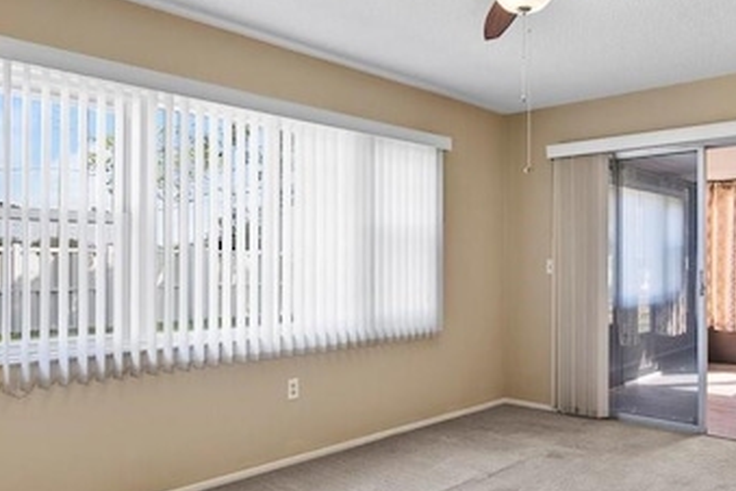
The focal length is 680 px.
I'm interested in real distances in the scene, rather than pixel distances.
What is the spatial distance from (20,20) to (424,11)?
182 centimetres

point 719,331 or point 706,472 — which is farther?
point 719,331

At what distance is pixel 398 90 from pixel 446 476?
2.61 m

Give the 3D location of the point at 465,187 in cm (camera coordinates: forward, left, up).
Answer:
(532, -79, 45)

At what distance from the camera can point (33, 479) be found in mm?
3133

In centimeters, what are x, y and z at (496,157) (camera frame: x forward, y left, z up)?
(561, -109, 74)

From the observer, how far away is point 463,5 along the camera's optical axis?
3.33m

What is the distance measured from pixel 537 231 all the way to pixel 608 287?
756 millimetres

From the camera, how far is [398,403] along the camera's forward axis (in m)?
4.71

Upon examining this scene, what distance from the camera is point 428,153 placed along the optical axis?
16.1 ft

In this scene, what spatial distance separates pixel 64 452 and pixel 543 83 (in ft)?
12.0

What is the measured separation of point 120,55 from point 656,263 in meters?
3.75

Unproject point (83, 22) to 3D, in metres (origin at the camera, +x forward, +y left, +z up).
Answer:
(3.33, 1.29, 1.02)

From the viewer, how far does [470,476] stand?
3719 mm

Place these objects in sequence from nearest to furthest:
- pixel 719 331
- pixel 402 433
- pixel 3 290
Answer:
pixel 3 290
pixel 402 433
pixel 719 331

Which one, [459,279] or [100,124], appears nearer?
[100,124]

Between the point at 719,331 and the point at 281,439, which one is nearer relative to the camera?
the point at 281,439

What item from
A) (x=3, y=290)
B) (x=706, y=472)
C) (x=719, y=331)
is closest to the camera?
(x=3, y=290)

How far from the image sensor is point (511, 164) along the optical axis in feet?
18.4

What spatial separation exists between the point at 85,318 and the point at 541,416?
3.35 m

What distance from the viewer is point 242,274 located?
3781mm

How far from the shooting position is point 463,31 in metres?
3.71

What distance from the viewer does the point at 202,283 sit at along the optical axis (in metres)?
3.63
